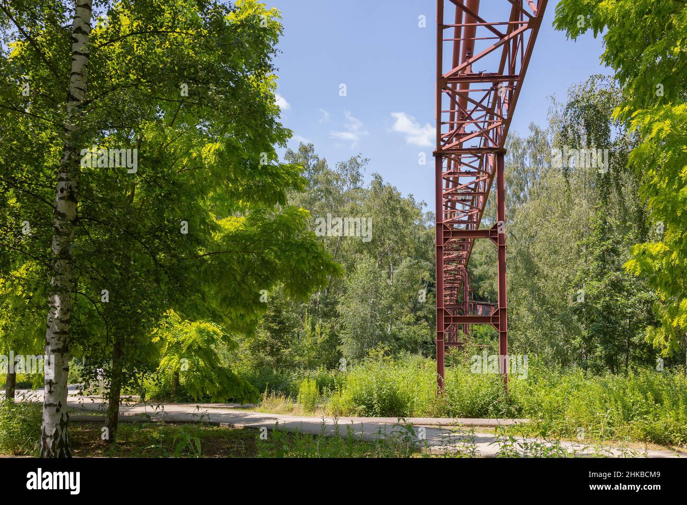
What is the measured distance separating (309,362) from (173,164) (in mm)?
19621

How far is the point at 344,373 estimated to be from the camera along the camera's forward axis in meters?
18.8

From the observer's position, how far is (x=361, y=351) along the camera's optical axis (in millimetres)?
29938

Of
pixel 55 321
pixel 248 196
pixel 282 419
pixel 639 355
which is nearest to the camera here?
pixel 55 321

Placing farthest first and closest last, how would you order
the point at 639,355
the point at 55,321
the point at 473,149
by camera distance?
the point at 639,355, the point at 473,149, the point at 55,321

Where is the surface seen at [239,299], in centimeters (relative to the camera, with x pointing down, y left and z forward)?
(93, 208, 960)

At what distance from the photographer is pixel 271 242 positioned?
9.23m

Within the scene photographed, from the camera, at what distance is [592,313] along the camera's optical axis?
2136cm

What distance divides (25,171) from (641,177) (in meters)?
12.9

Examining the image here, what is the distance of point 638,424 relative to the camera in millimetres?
9391

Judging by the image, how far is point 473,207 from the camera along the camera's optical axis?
2128 cm

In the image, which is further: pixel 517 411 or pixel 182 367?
pixel 517 411

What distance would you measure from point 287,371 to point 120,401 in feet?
40.5

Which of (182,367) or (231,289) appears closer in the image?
(182,367)

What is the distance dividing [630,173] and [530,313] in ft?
40.7

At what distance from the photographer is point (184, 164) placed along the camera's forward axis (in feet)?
30.2

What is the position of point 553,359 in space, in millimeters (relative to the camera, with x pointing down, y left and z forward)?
(5857, -11440, 26250)

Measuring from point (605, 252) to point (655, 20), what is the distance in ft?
52.6

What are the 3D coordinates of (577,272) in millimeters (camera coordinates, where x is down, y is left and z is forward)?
(992, -11401, 23500)

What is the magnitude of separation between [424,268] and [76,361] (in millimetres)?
31038

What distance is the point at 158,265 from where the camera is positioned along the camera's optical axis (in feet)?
21.7

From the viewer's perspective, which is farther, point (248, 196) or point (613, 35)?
point (248, 196)

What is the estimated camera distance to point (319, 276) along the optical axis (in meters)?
9.54
